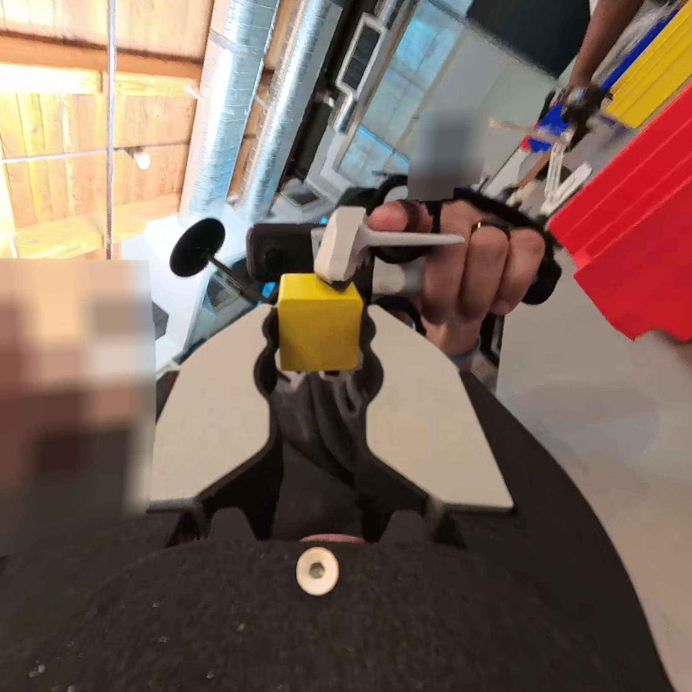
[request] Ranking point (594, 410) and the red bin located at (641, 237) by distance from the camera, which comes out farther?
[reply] point (594, 410)
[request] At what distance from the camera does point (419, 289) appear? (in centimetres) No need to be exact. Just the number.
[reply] 20
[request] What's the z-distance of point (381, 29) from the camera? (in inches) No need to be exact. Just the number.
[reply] 139
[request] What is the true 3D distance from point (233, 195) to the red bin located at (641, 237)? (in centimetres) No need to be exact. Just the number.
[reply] 449
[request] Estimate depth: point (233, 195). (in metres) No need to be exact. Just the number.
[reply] 4.05
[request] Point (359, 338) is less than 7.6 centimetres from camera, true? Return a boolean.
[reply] false
